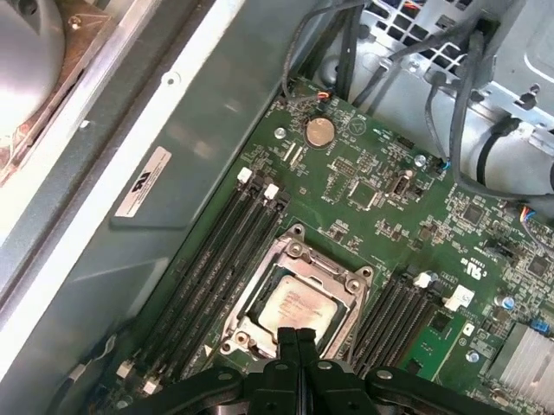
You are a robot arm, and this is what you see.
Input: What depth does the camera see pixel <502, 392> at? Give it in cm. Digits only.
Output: 23
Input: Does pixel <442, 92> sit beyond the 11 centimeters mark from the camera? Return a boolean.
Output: true
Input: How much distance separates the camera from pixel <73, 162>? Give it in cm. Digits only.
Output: 9
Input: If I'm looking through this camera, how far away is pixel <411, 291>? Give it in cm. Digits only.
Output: 23
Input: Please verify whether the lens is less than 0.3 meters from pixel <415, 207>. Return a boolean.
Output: true
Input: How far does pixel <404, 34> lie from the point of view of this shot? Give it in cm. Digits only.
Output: 24
